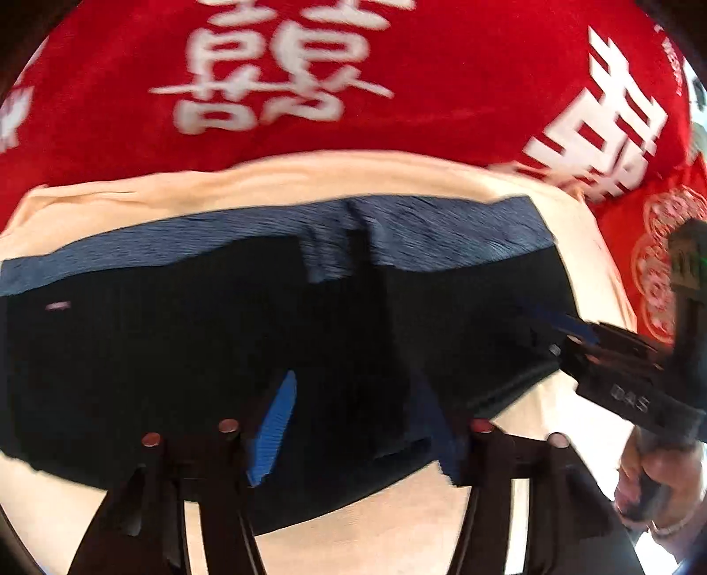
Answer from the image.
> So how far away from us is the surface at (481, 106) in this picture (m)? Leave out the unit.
0.173
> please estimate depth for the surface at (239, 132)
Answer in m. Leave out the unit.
0.166
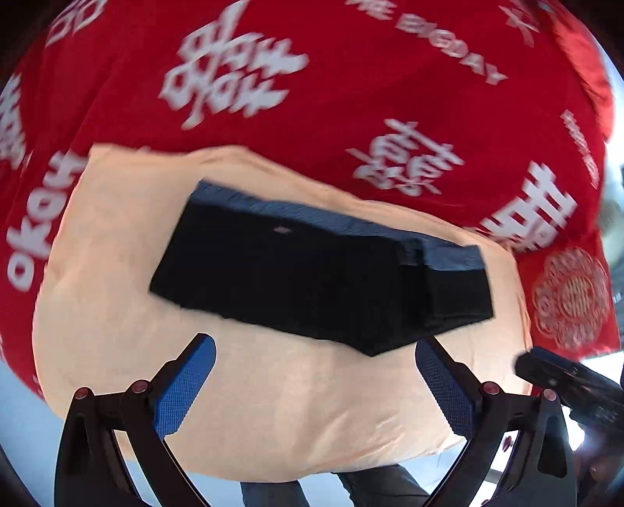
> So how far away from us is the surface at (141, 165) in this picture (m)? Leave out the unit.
0.297
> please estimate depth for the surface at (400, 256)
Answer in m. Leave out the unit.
0.380
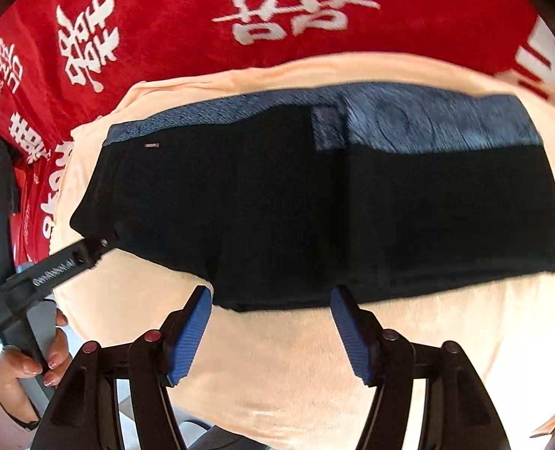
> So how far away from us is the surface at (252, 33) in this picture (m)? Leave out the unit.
0.191
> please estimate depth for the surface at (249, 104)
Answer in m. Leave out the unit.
0.223
